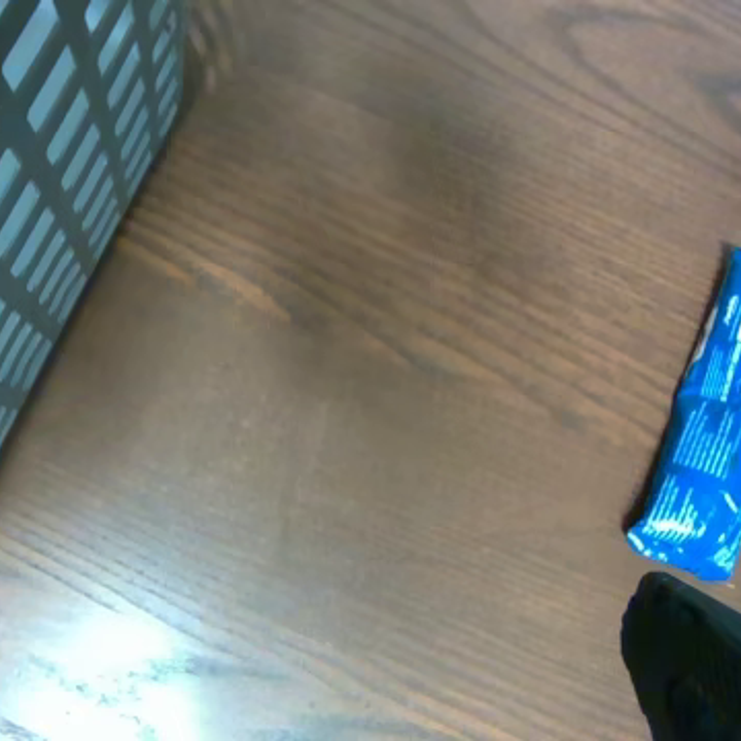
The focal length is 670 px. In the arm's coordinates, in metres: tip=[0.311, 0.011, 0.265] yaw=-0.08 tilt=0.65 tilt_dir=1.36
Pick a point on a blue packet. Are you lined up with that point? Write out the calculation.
Blue packet: pixel (731, 394)
Spot straight below the gripper: (248, 529)
Gap right in the image ≈ 0.269 m
Gap up in the image ≈ 0.076 m
Image right, in the arm's axes = (cos(yaw), sin(yaw)) = (cos(-0.08), sin(-0.08)) = (0.997, -0.080)
Image up, in the arm's axes = (-sin(yaw), cos(yaw)) = (0.080, 0.997)
Move = gap right × image right + gap up × image up = 0.269 × (0.997, -0.080) + 0.076 × (0.080, 0.997) = (0.274, 0.054) m
New position = tip + move = (0.311, 0.011) + (0.274, 0.054) = (0.585, 0.065) m
Length of the move = √(0.274² + 0.054²) = 0.279 m
Lined up (within 0.02 m)? 0.279 ≥ 0.02, so no
